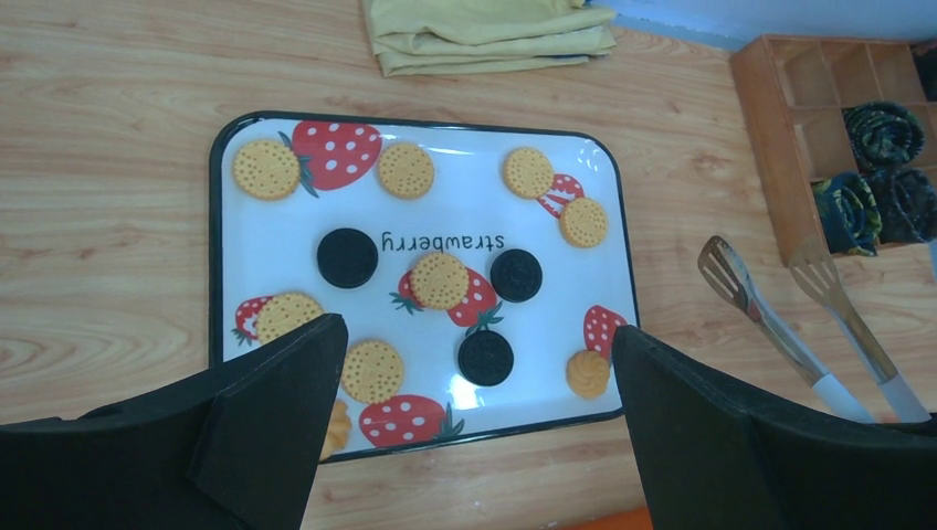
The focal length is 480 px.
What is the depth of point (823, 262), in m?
0.49
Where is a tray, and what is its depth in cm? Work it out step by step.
Pixel: (470, 220)
Opposite edges: (210, 285), (633, 288)
Apparent size = sqrt((633 - 210)^2 + (288 - 285)^2) = 423 px
Physical size: about 35.8 cm
Distance from the camera = focal length * physical size / apparent size = 480 * 35.8 / 423 = 40.6 cm
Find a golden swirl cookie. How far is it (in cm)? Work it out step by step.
Pixel: (587, 367)
Opposite edges: (583, 397), (592, 351)
Apparent size = sqrt((592 - 583)^2 + (397 - 351)^2) = 47 px
Physical size: about 4.0 cm
Distance from the camera = focal length * physical size / apparent size = 480 * 4.0 / 47 = 40.9 cm
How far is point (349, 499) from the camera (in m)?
0.35
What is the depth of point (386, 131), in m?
0.40
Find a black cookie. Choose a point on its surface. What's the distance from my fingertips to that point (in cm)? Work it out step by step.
Where the fingertips would meet: at (474, 329), depth: about 14.9 cm
Black cookie: at (346, 254), depth: about 37.3 cm
Forward = object depth - fingertip depth = 37.3 - 14.9 = 22.4 cm
Right of the fingertips: about -10.1 cm
Down from the fingertips: about -3.1 cm
Straight-line distance = sqrt(forward^2 + right^2 + down^2) = sqrt(22.4^2 + (-10.1)^2 + (-3.1)^2) = 24.8 cm
